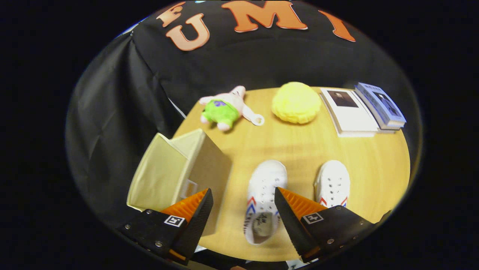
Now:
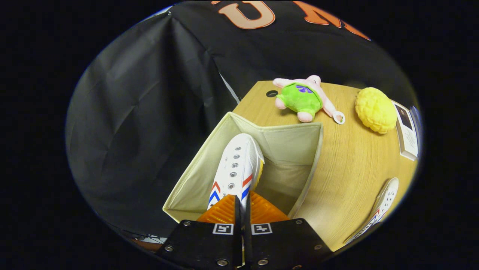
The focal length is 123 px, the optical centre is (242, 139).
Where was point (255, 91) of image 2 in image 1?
[194, 110]
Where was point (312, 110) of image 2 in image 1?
[227, 120]
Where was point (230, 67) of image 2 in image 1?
[175, 90]
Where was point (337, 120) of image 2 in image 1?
[256, 123]
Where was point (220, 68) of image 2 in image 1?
[167, 92]
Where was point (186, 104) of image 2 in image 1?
[141, 129]
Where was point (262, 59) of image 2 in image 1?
[199, 79]
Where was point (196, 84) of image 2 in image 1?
[148, 110]
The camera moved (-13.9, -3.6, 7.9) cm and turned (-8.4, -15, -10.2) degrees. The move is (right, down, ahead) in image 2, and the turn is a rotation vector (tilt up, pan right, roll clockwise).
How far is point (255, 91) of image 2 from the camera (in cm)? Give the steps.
Same point in image 1: (194, 110)
Lens distortion: too large to triangulate
Depth by eye ≈ 61.5 cm
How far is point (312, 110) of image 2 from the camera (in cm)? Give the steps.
Same point in image 1: (227, 120)
Lens distortion: too large to triangulate
Depth by eye ≈ 33.6 cm
